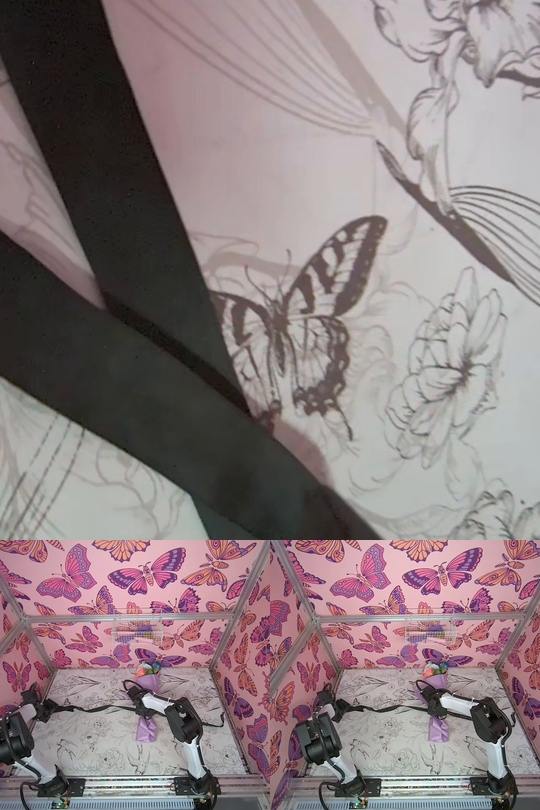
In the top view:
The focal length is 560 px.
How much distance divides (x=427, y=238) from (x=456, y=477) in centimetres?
8.6

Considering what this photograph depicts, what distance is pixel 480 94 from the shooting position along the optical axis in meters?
0.211

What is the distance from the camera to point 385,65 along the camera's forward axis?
0.178 metres

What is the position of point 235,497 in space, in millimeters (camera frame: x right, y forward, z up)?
(-11, 164, -57)

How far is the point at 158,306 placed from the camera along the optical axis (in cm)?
13.9

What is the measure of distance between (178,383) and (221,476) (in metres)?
0.030

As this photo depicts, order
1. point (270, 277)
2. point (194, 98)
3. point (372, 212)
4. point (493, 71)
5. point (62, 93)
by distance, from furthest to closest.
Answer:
point (493, 71), point (372, 212), point (270, 277), point (194, 98), point (62, 93)

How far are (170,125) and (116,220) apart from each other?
26mm

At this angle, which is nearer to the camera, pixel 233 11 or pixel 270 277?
pixel 233 11

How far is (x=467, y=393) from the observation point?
236mm

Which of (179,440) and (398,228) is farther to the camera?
(398,228)

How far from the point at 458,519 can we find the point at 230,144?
168 mm

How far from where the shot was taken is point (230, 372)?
0.159 meters

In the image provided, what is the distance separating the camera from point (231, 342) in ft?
0.520

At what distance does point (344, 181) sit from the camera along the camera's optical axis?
0.574ft

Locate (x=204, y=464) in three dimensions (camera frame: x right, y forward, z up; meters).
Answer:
(-0.018, 0.154, -0.047)

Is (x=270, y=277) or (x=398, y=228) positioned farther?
(x=398, y=228)

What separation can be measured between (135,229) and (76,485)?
0.060 meters

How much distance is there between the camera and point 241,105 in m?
0.146

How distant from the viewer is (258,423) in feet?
0.554

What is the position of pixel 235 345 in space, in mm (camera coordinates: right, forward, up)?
(-11, 160, -19)

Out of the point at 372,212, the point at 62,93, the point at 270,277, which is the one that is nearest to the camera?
the point at 62,93
